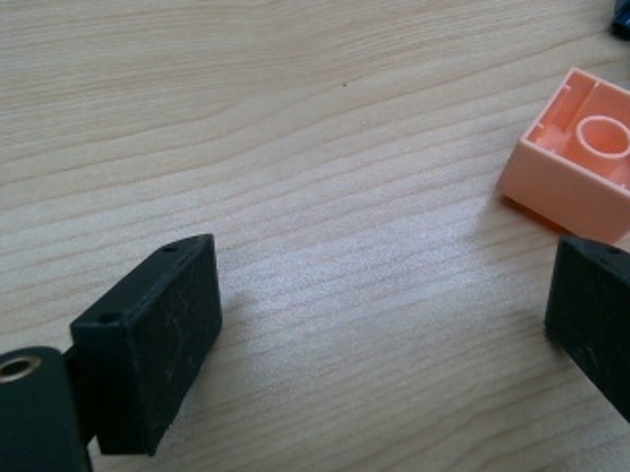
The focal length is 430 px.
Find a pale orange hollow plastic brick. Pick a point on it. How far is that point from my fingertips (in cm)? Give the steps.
Where the fingertips would meet: at (379, 264), depth ≈ 11.4 cm
Pale orange hollow plastic brick: at (599, 150), depth ≈ 10.7 cm
Forward = object depth - fingertip depth = 10.7 - 11.4 = -0.7 cm
Right of the fingertips ≈ 5.5 cm
Down from the fingertips ≈ -2.9 cm
Total distance = √(forward² + right² + down²) = √((-0.7)² + 5.5² + (-2.9)²) = 6.3 cm
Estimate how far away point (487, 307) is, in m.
0.104
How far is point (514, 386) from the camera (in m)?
0.096
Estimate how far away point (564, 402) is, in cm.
9.4
